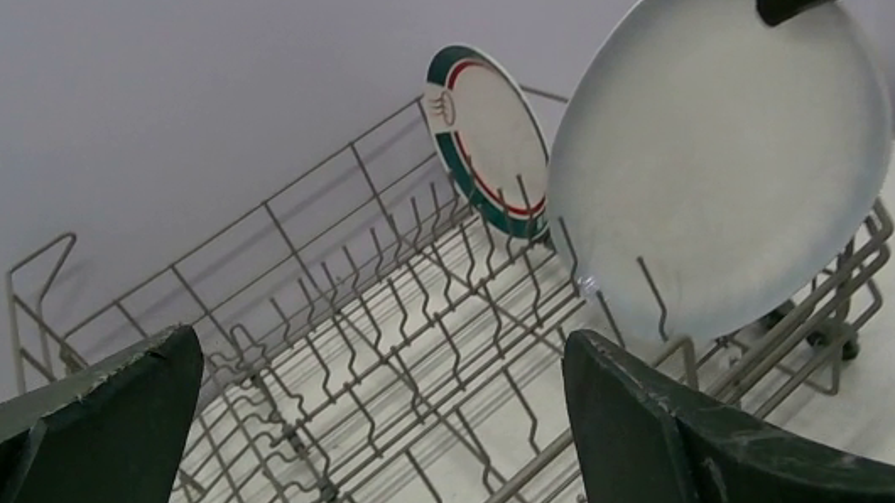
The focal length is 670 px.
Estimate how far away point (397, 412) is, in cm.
59.9
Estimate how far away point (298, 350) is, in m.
0.70
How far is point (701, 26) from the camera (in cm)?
36.7
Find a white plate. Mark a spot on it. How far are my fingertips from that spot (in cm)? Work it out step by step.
Where the fingertips would meet: at (378, 342), depth ≈ 14.9 cm
White plate: at (721, 152), depth ≈ 39.8 cm
Forward = object depth - fingertip depth = 39.8 - 14.9 = 24.9 cm
Right of the fingertips ≈ 19.8 cm
Down from the fingertips ≈ -8.6 cm
Distance = sqrt(forward^2 + right^2 + down^2) = sqrt(24.9^2 + 19.8^2 + (-8.6)^2) = 33.0 cm
